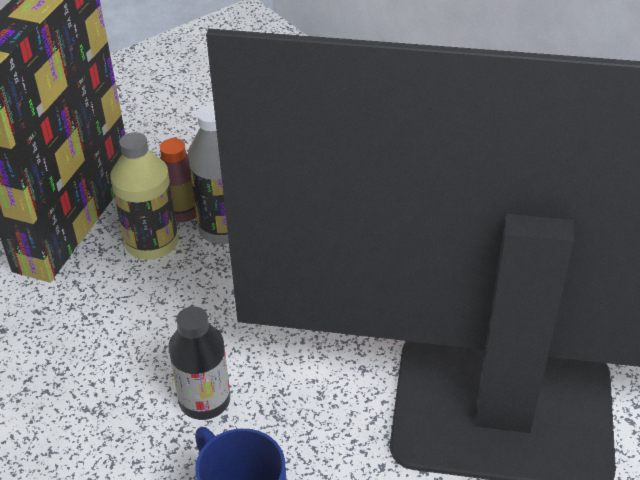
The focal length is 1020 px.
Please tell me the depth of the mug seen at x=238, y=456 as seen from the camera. Roughly 953 millimetres.
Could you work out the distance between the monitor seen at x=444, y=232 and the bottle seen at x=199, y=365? ~278 millimetres
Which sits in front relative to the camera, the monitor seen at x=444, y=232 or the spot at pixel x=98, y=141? The monitor seen at x=444, y=232 is the nearer one.
